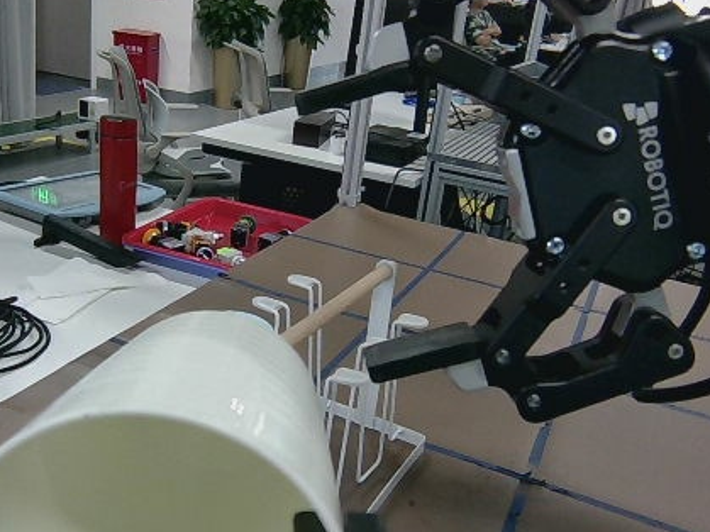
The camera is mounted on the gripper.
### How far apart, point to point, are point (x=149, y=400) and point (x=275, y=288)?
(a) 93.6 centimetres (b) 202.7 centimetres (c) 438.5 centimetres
(a) 93.6 centimetres

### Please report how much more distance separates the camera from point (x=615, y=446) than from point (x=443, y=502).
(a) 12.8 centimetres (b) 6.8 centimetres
(a) 12.8 centimetres

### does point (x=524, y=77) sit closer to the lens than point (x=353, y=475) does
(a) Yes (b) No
(a) Yes

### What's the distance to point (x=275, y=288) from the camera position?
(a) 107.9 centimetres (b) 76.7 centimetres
(a) 107.9 centimetres

